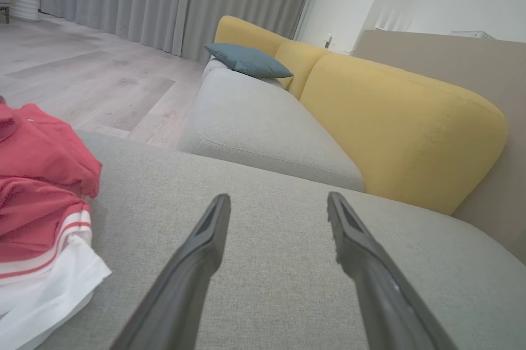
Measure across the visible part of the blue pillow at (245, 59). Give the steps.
Actual size ~ 65.7 cm
Edge pixels: (204, 46), (292, 75)
Size in pixels = sqrt((292 - 204)**2 + (75 - 46)**2) = 93 px
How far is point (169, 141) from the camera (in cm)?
123.0
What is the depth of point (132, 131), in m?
1.180
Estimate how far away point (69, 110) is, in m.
1.138
